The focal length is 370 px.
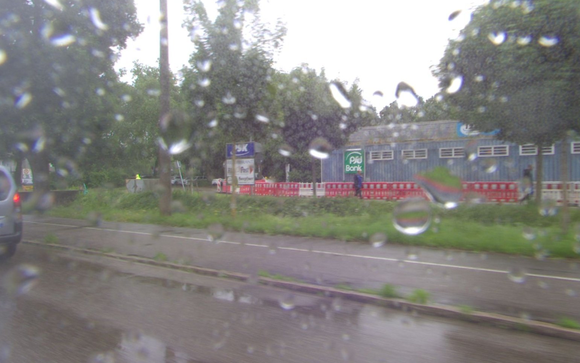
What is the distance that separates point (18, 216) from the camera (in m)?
7.44

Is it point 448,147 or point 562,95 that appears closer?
point 562,95

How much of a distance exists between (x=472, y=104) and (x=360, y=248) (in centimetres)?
891

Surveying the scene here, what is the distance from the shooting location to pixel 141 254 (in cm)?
780

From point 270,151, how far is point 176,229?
105 feet

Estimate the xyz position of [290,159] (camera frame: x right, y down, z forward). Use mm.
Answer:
(149, -2309, 40520)

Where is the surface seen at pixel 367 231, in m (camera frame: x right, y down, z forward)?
(1.81, 1.12, 8.54)

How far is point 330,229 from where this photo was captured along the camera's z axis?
9.08 m

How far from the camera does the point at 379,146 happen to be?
3273cm

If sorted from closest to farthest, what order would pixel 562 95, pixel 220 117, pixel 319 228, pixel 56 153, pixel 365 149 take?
pixel 562 95, pixel 319 228, pixel 220 117, pixel 56 153, pixel 365 149

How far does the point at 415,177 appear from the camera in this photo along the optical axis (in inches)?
1222

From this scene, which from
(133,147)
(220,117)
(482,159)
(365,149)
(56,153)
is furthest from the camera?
(133,147)

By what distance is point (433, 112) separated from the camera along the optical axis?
58.3m

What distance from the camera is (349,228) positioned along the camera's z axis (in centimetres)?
882

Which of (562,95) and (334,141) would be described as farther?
(334,141)

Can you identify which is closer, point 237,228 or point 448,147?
point 237,228

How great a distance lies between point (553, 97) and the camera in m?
6.23

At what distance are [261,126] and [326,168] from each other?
2475 centimetres

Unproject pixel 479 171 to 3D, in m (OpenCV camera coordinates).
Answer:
(14.90, -0.79, 28.09)

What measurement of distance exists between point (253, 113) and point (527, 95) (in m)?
7.15

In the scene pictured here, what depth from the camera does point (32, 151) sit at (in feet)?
58.0

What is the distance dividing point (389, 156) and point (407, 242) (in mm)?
25293

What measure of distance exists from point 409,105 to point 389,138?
148 ft
